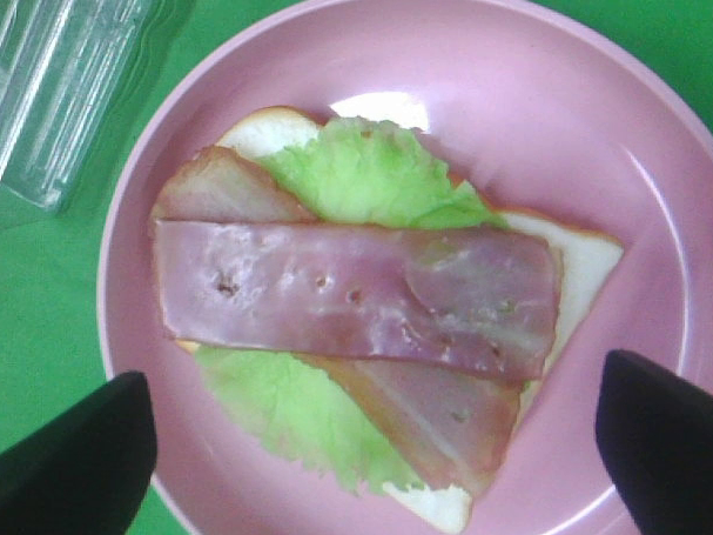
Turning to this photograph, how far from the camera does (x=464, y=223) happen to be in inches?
6.87

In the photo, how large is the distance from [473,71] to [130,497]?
152mm

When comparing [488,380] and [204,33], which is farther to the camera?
[204,33]

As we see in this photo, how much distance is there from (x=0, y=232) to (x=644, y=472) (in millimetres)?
255

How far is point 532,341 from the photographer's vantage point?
17.4 cm

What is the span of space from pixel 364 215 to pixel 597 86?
77 mm

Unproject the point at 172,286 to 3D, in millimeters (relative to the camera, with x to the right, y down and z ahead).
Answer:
(-60, 6, 192)

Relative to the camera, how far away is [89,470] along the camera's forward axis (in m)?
0.097

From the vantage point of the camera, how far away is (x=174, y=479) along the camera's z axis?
0.697 feet

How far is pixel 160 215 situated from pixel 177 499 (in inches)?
3.92

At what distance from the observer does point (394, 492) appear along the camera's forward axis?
0.197 meters

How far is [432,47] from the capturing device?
187 mm

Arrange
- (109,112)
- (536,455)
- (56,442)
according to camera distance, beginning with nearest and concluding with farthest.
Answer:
(56,442) → (536,455) → (109,112)

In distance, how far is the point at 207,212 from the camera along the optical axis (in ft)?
0.620

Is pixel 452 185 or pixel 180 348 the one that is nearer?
pixel 452 185

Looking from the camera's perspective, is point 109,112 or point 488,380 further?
point 109,112

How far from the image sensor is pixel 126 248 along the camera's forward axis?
207 millimetres

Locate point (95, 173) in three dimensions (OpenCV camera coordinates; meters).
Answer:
(-0.104, -0.038, 0.237)

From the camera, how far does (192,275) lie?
0.624ft

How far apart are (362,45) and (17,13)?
0.146m

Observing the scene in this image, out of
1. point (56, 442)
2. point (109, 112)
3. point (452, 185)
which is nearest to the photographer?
point (56, 442)

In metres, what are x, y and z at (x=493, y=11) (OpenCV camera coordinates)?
(0.039, -0.073, 0.165)

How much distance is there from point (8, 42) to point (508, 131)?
0.656ft
